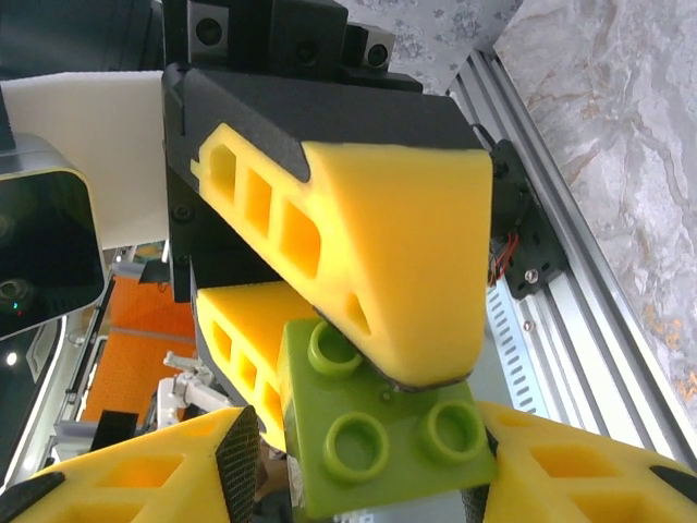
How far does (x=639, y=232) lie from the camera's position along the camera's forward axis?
1.120 ft

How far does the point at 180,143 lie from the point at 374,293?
0.060 m

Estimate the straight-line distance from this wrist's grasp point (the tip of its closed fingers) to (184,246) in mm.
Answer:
70

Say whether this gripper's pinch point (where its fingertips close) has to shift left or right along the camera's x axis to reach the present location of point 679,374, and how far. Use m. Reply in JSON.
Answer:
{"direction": "right", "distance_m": 0.228}

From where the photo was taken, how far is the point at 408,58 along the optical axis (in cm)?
65.0

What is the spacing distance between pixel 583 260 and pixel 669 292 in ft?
0.269

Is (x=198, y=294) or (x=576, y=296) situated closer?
(x=198, y=294)

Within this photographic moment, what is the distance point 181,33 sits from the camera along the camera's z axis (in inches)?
4.02

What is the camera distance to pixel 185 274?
0.426 ft

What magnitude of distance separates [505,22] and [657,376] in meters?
0.535

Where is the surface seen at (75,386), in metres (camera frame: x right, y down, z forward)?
(-2.329, 1.056, 3.576)

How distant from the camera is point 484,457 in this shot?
0.068 meters

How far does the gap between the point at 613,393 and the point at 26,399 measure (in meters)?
4.585

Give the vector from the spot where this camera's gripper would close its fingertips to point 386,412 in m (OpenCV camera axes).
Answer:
(0.005, -0.012, -0.026)

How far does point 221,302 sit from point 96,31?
4.35 inches

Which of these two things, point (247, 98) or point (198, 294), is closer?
point (247, 98)

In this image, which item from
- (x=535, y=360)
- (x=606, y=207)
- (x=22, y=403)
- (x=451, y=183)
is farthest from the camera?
(x=22, y=403)

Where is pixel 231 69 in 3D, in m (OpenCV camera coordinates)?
(-0.030, -0.049, 0.108)

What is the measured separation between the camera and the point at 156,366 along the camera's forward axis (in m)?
3.595

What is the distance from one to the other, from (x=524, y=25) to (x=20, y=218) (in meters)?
0.610

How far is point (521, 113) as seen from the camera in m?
0.513

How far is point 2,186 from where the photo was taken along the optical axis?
0.088 metres

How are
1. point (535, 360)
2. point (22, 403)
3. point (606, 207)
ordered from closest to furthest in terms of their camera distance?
1. point (606, 207)
2. point (535, 360)
3. point (22, 403)

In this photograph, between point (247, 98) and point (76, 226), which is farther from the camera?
point (76, 226)

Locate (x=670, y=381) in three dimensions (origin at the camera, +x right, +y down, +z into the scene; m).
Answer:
(0.227, 0.085, 0.298)

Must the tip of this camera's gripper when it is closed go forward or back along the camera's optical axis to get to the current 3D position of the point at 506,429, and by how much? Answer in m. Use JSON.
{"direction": "back", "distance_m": 0.019}

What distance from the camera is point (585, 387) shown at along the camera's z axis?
1.173ft
